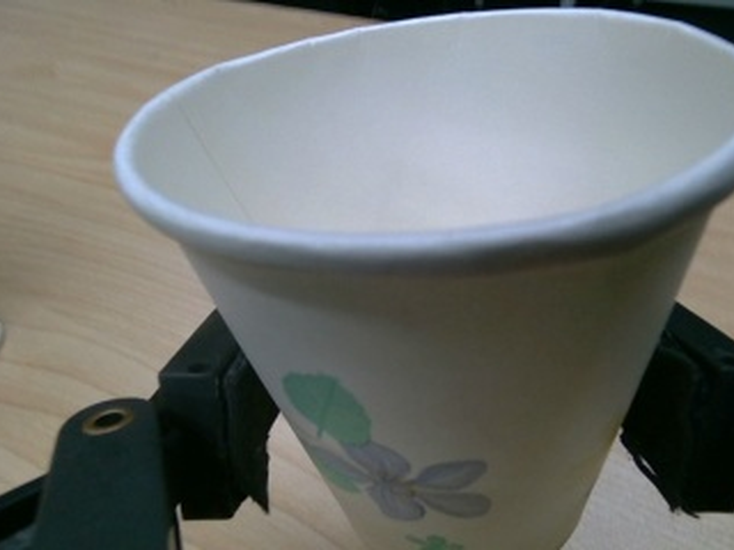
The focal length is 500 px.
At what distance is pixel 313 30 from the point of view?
0.418 meters

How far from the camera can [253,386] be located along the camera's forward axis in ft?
0.248

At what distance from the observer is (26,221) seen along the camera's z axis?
26.1 centimetres

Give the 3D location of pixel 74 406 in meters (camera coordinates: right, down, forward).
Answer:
(-0.103, 0.047, 0.182)

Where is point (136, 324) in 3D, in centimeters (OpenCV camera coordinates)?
(-9.3, 2.0, 20.7)

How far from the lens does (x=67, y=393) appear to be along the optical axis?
186 millimetres

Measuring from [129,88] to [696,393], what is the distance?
0.393 metres

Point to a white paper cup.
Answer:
(453, 262)

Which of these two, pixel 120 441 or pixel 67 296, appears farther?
pixel 67 296

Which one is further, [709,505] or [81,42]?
[81,42]

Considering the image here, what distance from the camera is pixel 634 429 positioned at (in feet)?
0.261

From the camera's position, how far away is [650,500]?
14.2 centimetres

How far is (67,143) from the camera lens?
0.313m

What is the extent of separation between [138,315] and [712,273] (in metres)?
0.240

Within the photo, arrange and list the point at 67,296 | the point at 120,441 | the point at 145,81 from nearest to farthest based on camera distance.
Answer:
the point at 120,441 → the point at 67,296 → the point at 145,81

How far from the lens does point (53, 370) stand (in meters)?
0.194

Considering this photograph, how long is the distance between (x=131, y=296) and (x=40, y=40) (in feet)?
1.147

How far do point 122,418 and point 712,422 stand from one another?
79mm
